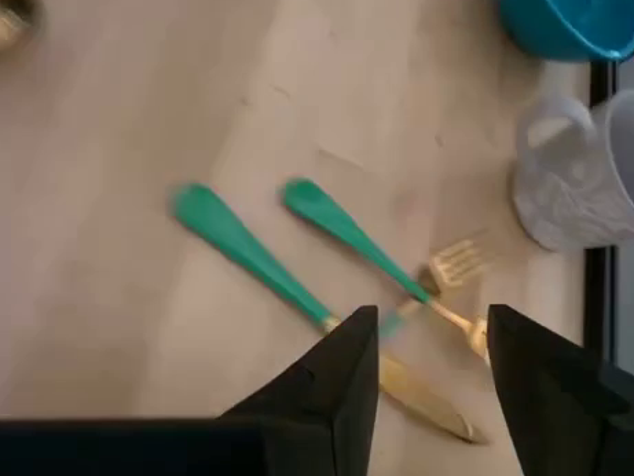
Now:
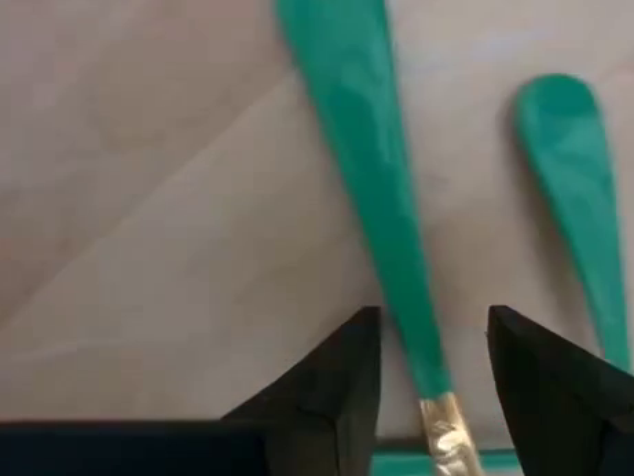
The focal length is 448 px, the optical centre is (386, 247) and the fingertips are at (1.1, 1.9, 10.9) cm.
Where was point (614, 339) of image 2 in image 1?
[387, 265]
